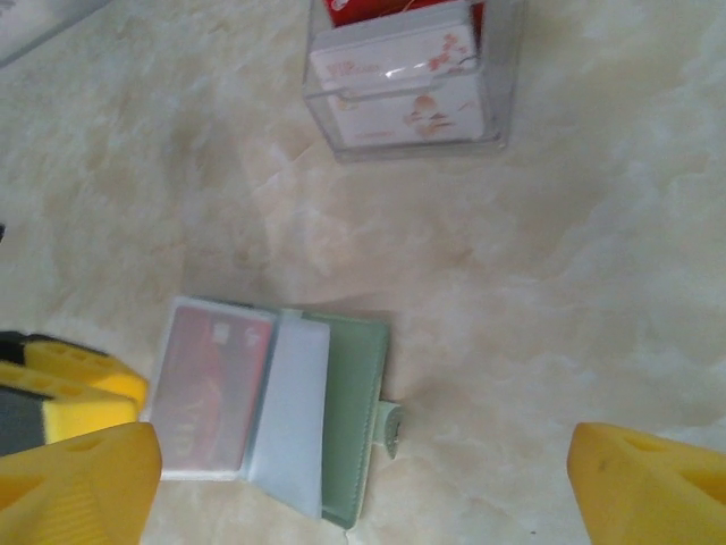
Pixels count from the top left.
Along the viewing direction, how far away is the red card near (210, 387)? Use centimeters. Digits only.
23.6
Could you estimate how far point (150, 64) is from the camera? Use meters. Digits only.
0.429
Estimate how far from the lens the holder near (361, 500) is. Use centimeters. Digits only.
22.1
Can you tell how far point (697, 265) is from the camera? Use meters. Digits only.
0.180
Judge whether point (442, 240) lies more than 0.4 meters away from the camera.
No.
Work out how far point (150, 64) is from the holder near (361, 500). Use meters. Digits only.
0.432
